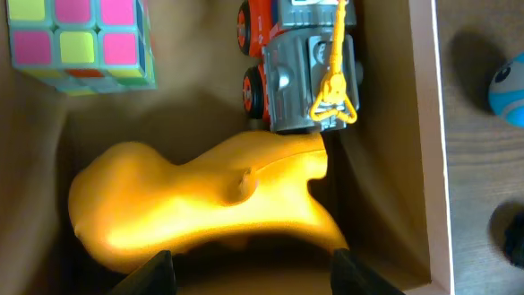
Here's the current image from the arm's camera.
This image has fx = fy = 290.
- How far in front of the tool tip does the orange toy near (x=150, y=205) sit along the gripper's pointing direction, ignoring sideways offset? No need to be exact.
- 47 millimetres.
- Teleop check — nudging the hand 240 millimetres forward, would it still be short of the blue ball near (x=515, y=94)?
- No.
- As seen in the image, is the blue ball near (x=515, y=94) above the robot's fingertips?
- Yes.
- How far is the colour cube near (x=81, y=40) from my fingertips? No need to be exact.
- 129 millimetres.
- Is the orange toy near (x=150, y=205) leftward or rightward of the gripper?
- Left.
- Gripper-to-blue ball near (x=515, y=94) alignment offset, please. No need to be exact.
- 194 millimetres to the right and 23 millimetres up.
